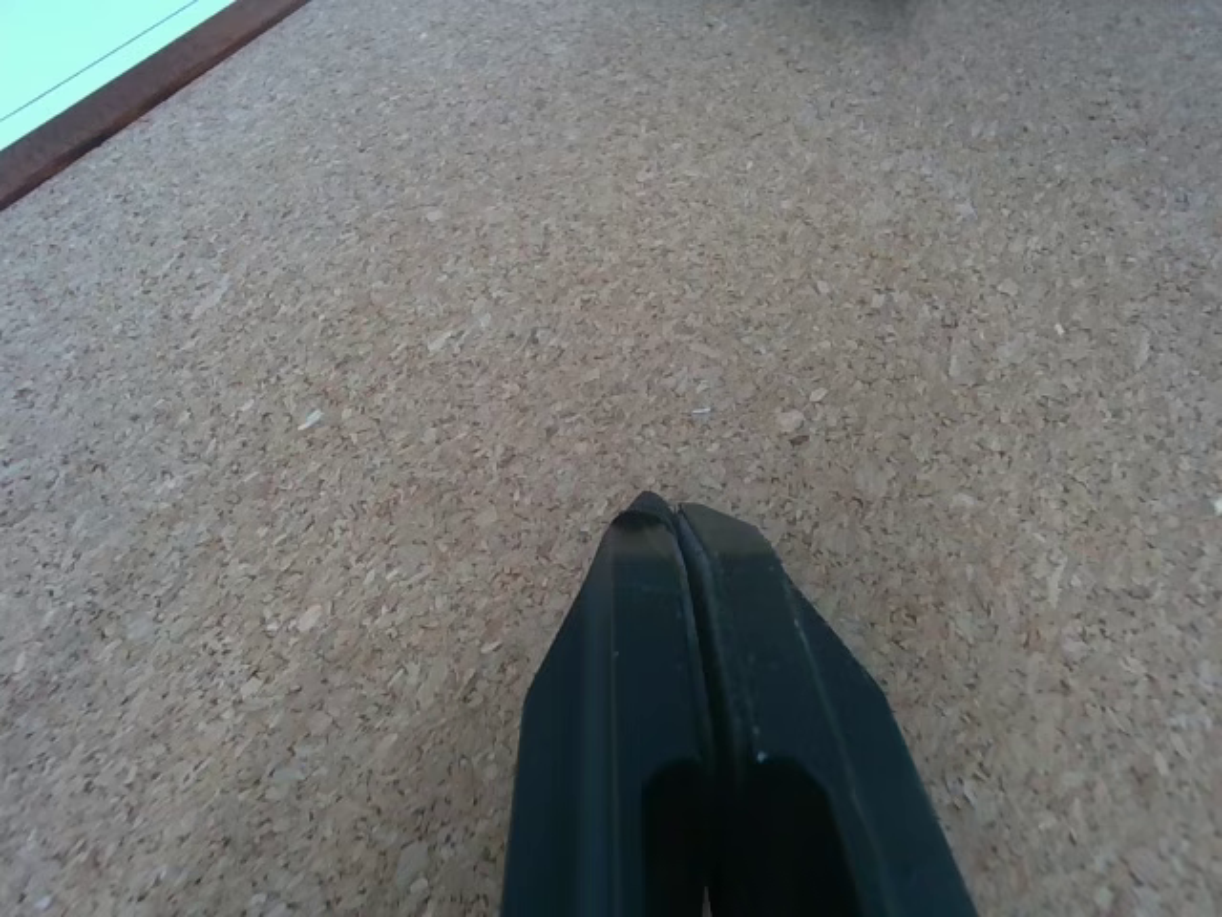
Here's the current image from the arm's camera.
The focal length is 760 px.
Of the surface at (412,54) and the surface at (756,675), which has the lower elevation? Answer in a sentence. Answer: Of the surface at (412,54) and the surface at (756,675), the surface at (412,54) is lower.
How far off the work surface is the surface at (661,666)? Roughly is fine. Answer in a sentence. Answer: Measured up from the work surface, the surface at (661,666) is at 3 cm.
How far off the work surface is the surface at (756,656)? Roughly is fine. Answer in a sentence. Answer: The surface at (756,656) is 3 cm above the work surface.
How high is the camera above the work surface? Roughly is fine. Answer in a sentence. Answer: The camera is 10 cm above the work surface.
